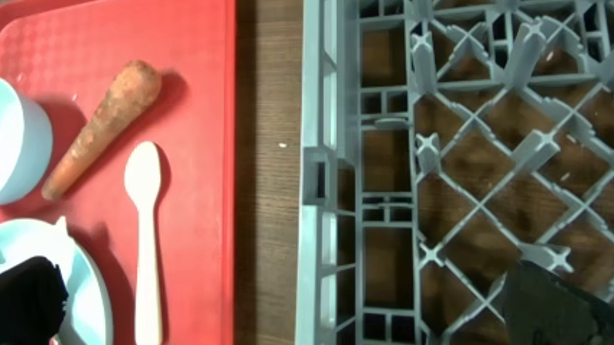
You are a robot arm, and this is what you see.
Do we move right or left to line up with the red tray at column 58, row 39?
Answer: left
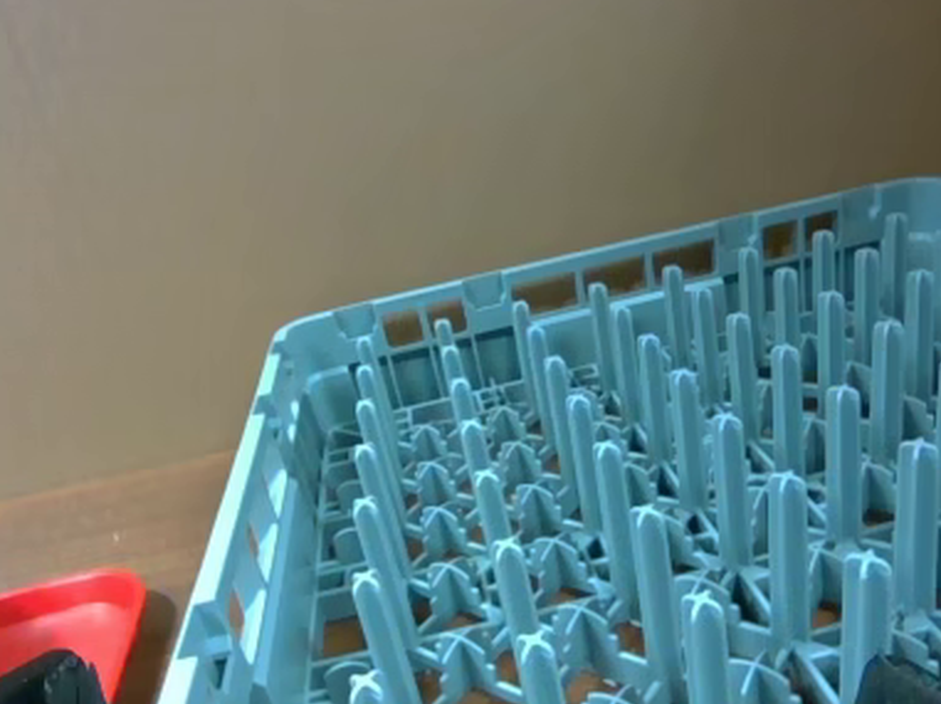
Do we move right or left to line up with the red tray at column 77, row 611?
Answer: left
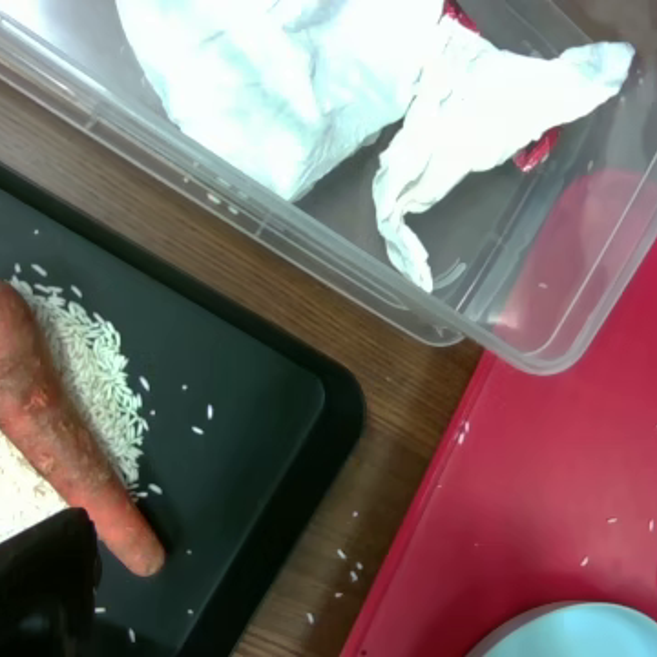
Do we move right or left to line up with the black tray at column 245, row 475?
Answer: left
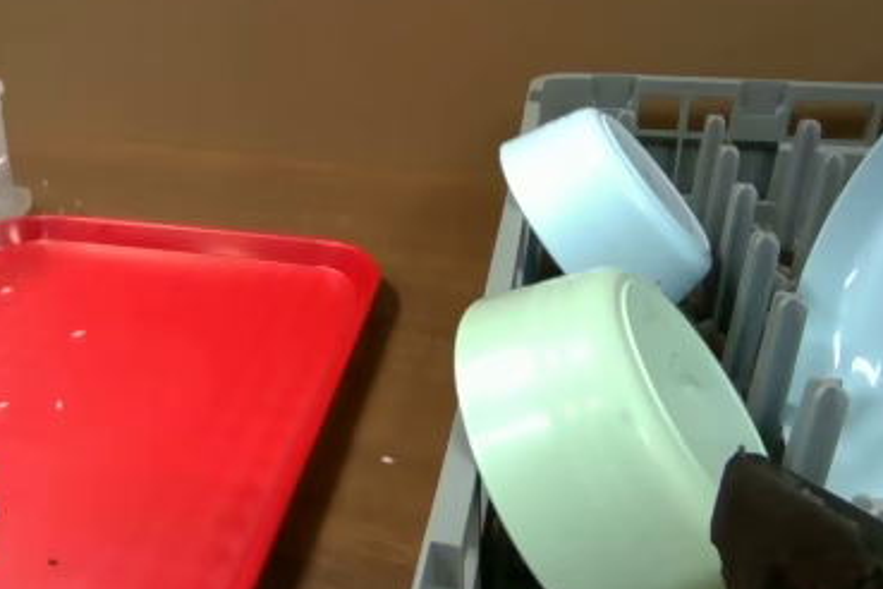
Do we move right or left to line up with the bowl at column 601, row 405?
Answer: right
